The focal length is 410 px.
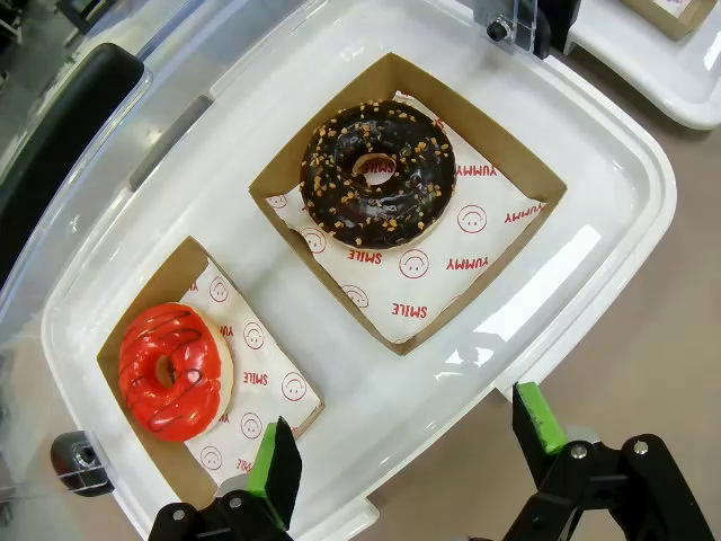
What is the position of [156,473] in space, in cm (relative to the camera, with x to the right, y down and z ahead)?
(-15.3, 14.9, 25.5)

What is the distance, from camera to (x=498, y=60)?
235 millimetres

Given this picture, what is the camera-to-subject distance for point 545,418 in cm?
9.9

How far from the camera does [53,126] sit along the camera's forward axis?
70 mm

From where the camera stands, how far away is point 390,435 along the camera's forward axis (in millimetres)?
227

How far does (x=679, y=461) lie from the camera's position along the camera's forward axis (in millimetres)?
190

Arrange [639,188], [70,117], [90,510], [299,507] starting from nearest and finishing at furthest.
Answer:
1. [70,117]
2. [639,188]
3. [299,507]
4. [90,510]

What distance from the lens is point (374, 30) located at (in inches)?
10.68

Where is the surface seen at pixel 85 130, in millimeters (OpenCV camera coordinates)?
(-63, -34, 75)

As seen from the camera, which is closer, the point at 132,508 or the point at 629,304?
the point at 629,304

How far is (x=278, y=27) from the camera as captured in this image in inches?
11.42

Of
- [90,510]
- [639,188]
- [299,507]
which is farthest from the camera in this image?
[90,510]

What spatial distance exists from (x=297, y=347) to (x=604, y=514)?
23.2 centimetres

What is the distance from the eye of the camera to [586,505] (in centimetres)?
8.0

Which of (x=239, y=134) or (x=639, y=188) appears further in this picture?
(x=239, y=134)

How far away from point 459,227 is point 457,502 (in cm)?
17.0

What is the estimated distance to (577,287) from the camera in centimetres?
21.4

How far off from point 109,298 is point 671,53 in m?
0.494

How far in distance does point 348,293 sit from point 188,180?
6.49 inches

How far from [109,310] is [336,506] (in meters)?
0.232

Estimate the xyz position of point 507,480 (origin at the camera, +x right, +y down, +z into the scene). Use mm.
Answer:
(91, 126, 217)

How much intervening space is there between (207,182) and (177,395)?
157mm

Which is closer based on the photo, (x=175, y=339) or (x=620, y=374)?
(x=620, y=374)
